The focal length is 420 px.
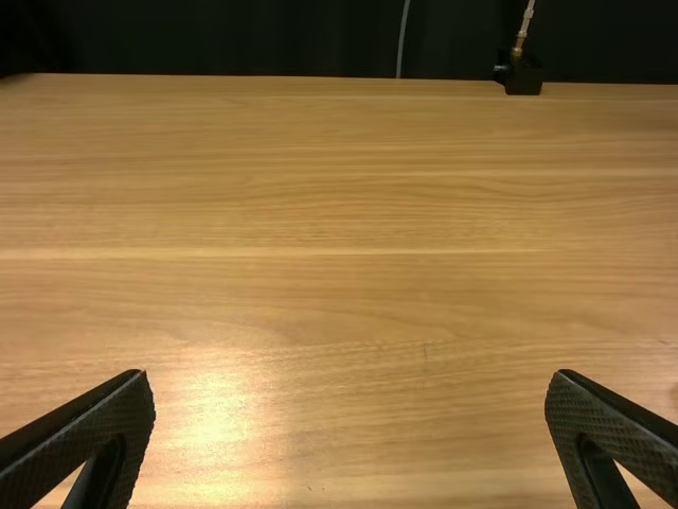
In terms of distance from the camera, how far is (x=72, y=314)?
26.0 cm

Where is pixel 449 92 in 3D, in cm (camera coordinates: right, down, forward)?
(14.1, -21.0, 54.4)

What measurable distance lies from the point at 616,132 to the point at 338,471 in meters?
0.49

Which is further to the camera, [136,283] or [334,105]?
[334,105]

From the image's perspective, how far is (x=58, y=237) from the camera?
31.2 cm

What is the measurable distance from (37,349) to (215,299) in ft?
0.34

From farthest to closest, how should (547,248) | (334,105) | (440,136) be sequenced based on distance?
1. (334,105)
2. (440,136)
3. (547,248)

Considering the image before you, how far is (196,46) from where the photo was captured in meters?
0.56

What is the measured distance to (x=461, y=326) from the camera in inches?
10.38

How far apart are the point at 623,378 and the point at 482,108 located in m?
0.37

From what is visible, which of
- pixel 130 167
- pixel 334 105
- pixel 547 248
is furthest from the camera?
pixel 334 105

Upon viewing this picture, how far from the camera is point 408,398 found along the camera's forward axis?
0.23 m

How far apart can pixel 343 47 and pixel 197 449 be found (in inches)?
20.86

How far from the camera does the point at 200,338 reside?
24.9cm

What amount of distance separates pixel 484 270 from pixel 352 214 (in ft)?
0.37

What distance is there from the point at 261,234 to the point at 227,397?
13.6 centimetres

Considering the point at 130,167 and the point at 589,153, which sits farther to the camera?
the point at 589,153

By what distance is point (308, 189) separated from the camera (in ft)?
1.21

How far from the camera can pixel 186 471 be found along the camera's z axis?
0.638ft

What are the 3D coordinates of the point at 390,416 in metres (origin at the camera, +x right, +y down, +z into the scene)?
(0.025, 0.086, 0.218)

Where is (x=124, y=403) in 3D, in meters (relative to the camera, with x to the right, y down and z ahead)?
(-0.038, 0.026, 0.072)

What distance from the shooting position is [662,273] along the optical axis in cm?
30.6

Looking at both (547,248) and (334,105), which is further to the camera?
(334,105)
